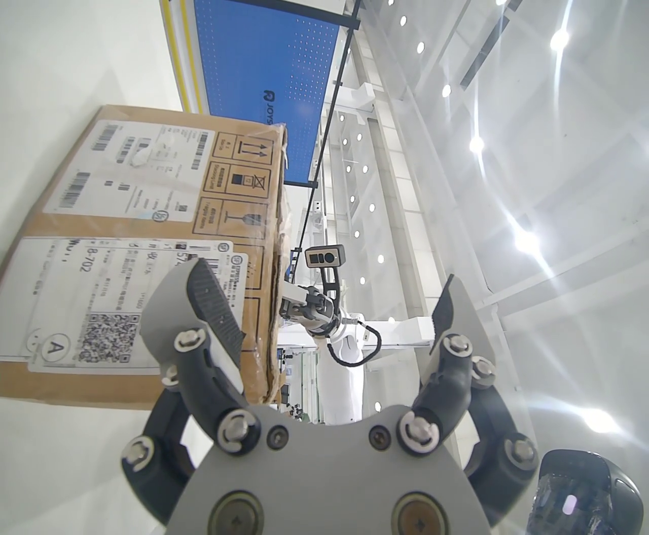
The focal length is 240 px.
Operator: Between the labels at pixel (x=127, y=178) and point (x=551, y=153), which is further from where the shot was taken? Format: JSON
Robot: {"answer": "point (x=551, y=153)"}
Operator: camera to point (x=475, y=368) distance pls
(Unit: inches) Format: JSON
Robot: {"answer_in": 3.1}
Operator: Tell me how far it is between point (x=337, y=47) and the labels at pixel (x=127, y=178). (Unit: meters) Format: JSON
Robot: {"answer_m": 2.180}
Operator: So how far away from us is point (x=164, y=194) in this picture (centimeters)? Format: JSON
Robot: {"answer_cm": 16.4}
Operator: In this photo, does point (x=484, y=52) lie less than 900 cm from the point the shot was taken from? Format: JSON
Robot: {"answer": true}
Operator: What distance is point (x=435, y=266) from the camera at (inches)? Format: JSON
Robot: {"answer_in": 236.6}
